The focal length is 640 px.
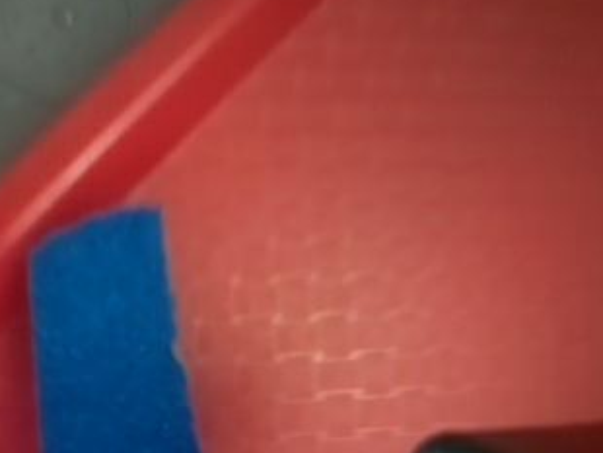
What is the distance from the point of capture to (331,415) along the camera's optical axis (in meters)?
0.14

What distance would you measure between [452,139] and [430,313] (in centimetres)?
4.2

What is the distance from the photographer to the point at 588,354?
0.16 m

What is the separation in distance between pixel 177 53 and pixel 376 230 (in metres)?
0.06

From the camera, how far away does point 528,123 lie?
17.1cm

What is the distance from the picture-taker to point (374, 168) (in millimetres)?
155

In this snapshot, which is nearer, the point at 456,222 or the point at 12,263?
the point at 12,263

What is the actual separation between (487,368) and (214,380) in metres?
0.06

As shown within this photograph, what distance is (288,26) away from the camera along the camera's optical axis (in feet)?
0.51

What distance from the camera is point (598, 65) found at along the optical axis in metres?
0.18

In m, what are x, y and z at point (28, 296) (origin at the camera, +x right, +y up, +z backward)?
(-0.055, -0.013, -0.123)

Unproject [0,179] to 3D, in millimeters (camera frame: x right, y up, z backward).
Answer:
(-62, 11, -128)

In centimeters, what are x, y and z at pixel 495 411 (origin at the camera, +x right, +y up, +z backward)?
(4.5, -4.2, -15.3)

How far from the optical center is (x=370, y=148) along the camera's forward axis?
15.6cm

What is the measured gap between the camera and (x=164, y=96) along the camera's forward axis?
0.438 ft

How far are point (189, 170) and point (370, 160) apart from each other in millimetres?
42

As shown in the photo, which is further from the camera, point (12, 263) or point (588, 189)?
point (588, 189)

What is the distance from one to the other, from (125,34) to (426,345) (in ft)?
0.32

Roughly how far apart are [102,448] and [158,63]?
79 mm

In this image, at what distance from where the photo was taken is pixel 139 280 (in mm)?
124
